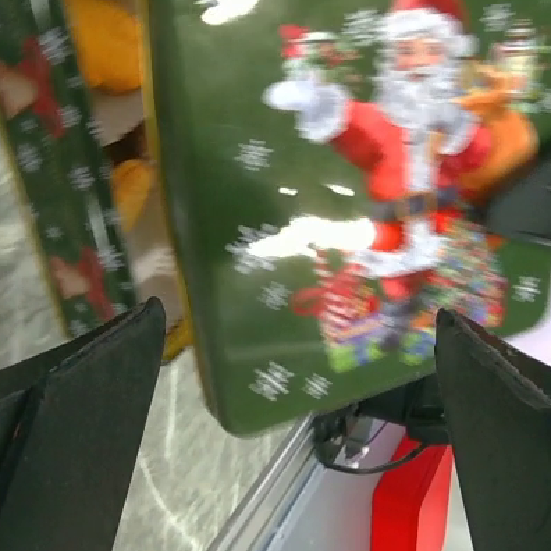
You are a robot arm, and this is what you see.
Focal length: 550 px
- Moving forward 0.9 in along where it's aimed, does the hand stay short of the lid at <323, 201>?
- Yes.
